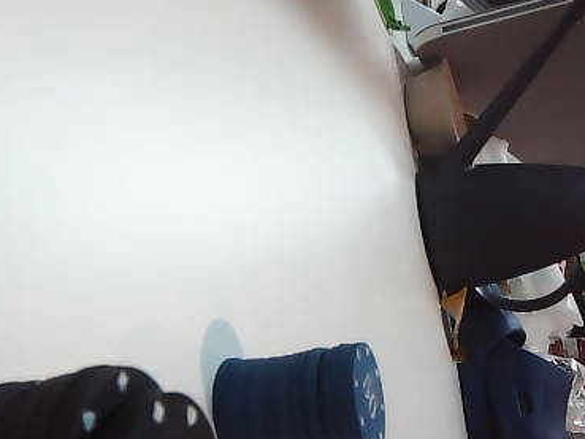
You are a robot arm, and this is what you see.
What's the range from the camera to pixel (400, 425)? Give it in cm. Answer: About 54.0 centimetres from the camera.
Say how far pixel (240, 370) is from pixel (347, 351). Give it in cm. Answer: Looks like 4.2 centimetres.
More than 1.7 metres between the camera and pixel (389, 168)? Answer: nope
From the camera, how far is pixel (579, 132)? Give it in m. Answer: I'd estimate 1.340 metres.
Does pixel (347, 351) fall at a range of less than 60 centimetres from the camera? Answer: yep
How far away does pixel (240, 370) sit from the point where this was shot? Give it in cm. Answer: The depth is 26.6 centimetres.
